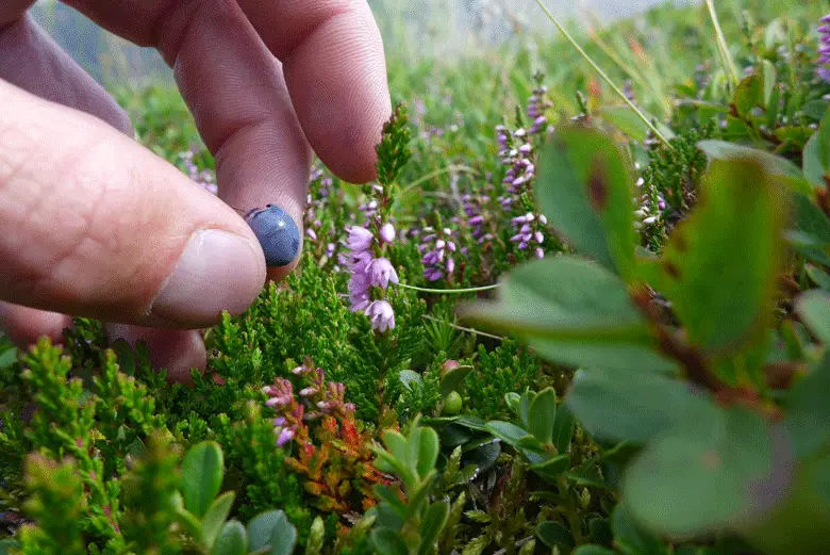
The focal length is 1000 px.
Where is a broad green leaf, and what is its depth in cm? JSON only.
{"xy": [571, 315], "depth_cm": 8.2}
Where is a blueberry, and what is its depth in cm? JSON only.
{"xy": [276, 234], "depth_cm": 15.5}
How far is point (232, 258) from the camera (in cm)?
13.6
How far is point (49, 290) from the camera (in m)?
0.121
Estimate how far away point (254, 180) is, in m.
0.186
